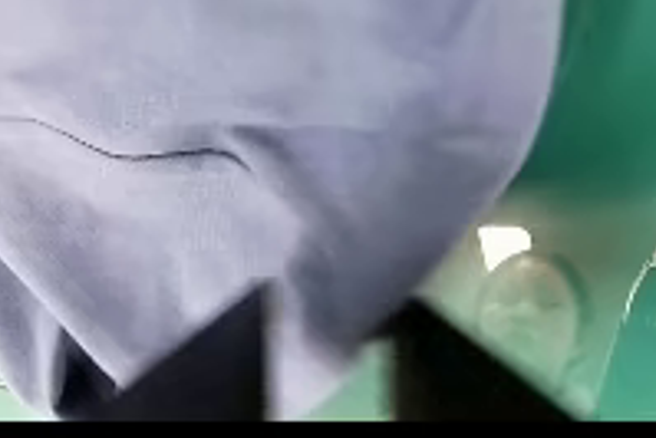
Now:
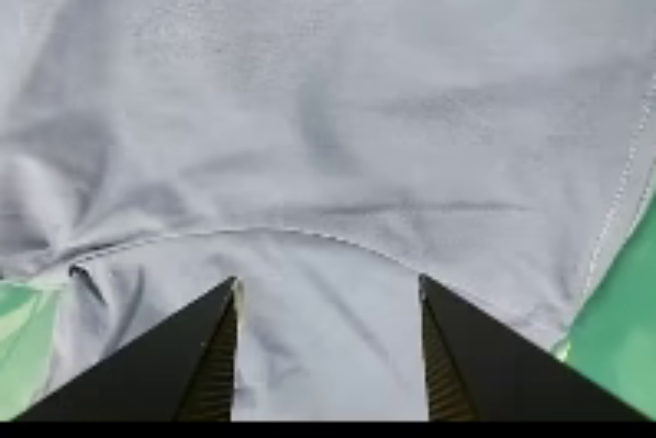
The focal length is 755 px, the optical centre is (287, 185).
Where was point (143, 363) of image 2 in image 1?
on the gripper
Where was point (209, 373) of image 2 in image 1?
on the gripper
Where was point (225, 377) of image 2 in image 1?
on the gripper
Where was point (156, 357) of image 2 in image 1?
on the gripper
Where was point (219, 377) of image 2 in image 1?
on the gripper
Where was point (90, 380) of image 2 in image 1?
on the gripper
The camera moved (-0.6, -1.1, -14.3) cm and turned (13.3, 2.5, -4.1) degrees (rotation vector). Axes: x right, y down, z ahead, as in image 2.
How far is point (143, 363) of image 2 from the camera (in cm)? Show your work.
In image 1: it moves with the camera, so can't triangulate
Depth ≈ 12.2 cm
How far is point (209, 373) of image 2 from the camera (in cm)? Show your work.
In image 1: it moves with the camera, so can't triangulate
Depth ≈ 14.1 cm
